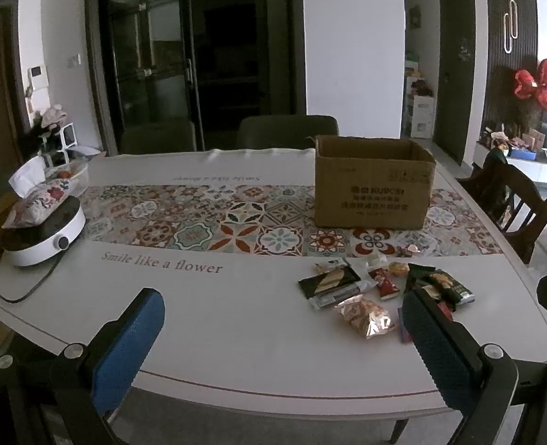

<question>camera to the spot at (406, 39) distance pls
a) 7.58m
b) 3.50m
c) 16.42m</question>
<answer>b</answer>
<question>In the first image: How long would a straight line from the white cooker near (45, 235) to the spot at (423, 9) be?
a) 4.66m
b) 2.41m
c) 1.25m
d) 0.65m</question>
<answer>a</answer>
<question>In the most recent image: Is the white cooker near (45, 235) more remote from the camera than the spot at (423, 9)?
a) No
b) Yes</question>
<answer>a</answer>
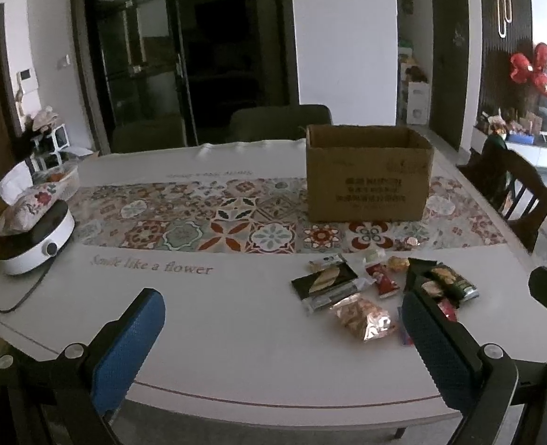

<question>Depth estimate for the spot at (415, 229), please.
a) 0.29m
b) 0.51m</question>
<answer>b</answer>
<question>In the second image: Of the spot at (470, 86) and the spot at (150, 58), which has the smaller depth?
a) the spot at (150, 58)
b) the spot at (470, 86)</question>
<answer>a</answer>
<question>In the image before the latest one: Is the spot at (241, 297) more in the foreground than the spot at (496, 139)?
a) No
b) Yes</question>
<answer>b</answer>
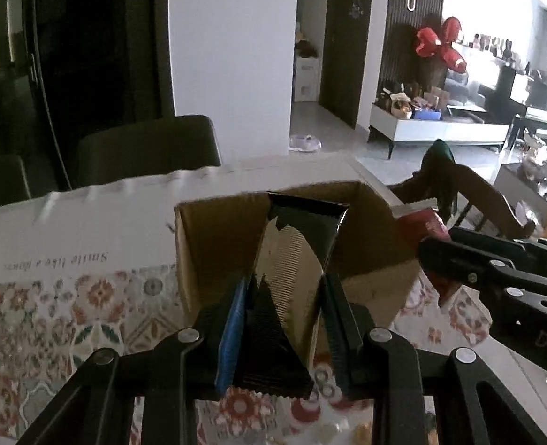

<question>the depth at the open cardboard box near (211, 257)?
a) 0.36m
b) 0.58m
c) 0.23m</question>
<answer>a</answer>
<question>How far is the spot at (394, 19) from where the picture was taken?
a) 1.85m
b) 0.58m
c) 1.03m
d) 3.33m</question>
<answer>a</answer>
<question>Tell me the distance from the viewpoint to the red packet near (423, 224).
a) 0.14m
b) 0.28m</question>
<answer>a</answer>
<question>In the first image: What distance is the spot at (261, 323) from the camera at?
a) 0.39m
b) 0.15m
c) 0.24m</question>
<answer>a</answer>
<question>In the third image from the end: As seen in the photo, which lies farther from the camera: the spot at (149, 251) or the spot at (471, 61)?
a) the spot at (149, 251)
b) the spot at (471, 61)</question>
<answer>b</answer>
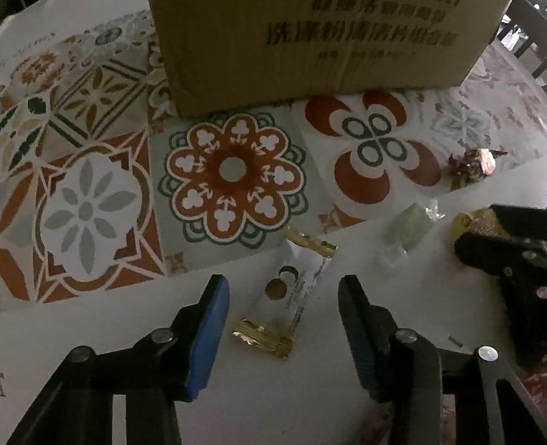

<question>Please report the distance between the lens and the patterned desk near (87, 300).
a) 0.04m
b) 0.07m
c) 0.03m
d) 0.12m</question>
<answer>d</answer>
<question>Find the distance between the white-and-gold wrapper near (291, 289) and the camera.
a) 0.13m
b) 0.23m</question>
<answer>a</answer>
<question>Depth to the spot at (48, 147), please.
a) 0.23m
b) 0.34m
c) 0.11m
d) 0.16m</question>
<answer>d</answer>
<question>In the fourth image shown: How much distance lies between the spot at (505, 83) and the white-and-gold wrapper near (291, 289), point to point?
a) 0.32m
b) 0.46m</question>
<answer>a</answer>
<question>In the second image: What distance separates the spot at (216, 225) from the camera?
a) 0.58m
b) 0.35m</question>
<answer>a</answer>
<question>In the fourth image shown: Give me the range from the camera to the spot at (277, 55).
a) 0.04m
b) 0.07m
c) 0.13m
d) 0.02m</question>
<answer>c</answer>
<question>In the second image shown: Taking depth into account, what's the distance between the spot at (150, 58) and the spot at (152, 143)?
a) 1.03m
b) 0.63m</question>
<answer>a</answer>
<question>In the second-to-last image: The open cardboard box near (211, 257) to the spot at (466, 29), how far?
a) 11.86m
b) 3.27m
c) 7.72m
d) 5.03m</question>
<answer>b</answer>
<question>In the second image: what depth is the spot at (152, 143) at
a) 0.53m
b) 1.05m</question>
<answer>b</answer>
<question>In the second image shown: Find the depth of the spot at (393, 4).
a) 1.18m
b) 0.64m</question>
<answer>a</answer>
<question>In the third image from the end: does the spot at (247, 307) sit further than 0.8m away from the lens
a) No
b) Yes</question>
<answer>a</answer>
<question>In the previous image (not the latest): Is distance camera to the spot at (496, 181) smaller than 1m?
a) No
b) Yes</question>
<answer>a</answer>
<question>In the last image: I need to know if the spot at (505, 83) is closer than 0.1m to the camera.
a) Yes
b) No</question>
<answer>b</answer>
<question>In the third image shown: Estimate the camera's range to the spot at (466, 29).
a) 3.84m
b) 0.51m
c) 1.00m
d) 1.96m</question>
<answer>d</answer>
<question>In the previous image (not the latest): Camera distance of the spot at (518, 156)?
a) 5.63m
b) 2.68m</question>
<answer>b</answer>
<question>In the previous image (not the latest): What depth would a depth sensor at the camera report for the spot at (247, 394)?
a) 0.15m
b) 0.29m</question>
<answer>b</answer>
